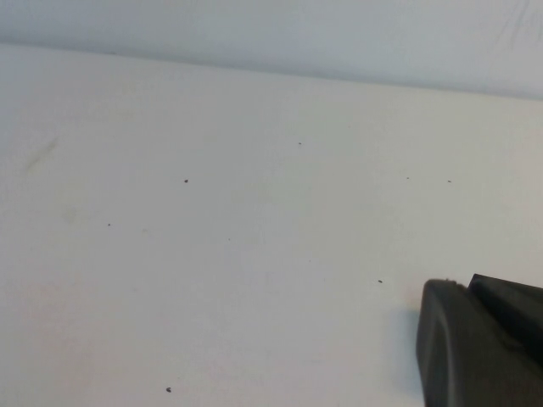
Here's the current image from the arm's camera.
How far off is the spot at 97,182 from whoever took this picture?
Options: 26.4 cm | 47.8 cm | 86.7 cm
47.8 cm
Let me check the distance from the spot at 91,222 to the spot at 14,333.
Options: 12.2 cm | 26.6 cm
12.2 cm
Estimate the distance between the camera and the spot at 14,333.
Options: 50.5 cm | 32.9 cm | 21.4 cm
32.9 cm
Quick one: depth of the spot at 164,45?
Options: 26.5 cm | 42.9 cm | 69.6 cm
69.6 cm
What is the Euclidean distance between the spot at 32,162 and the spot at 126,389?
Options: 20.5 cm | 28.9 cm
28.9 cm
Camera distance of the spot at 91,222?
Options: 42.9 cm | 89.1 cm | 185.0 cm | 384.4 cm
42.9 cm
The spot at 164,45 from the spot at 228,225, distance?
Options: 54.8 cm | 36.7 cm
36.7 cm
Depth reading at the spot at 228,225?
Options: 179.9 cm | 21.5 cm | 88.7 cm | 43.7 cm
43.7 cm
